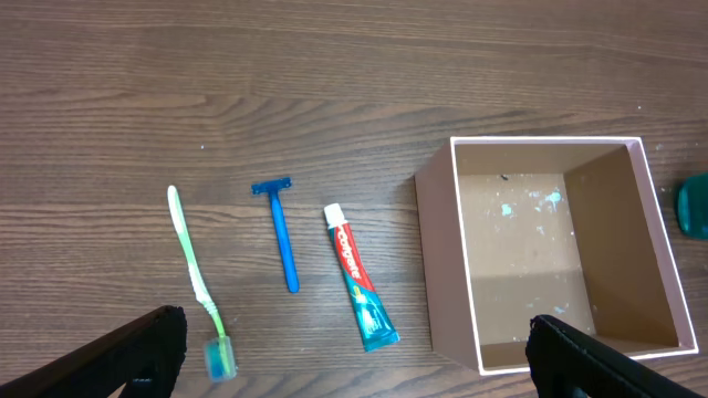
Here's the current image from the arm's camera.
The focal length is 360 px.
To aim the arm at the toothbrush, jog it 11.9 centimetres to the left and 19.4 centimetres down.
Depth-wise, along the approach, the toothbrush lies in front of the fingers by 15.0 centimetres.
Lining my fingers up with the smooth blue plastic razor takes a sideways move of 8.6 centimetres to the left.
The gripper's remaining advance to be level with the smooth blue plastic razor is 26.0 centimetres.
